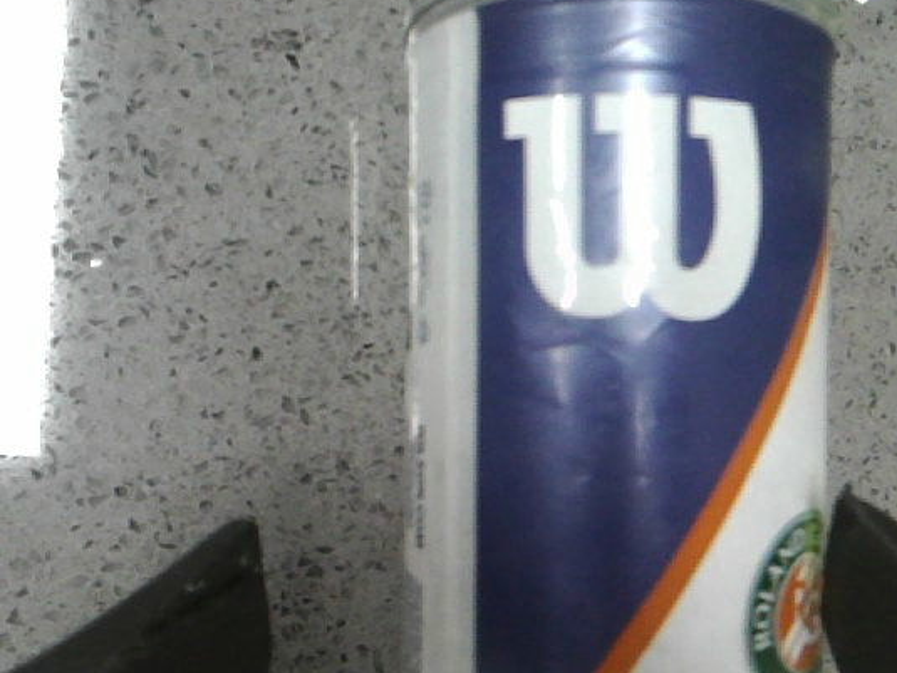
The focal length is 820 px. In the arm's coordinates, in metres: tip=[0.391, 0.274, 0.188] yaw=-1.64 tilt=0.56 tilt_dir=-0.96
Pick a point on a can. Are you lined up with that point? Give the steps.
Can: at (621, 121)
Where the gripper would land: (552, 571)
Error right in the image ≈ 0.004 m
Error up in the image ≈ 0.059 m
Image right, in the arm's axes = (cos(yaw), sin(yaw)) = (cos(-1.64), sin(-1.64)) = (-0.069, -0.998)
Image up, in the arm's axes = (-sin(yaw), cos(yaw)) = (0.998, -0.069)
Move = error right * image right + error up * image up = 0.004 * (-0.069, -0.998) + 0.059 * (0.998, -0.069) = (0.059, -0.008) m
Target = tip + move = (0.391, 0.274) + (0.059, -0.008) = (0.450, 0.266) m
Distance to move = sqrt(0.059^2 + (-0.008)^2) = 0.060 m
Lined up (within 0.02 m)? 0.060 >= 0.02, so no
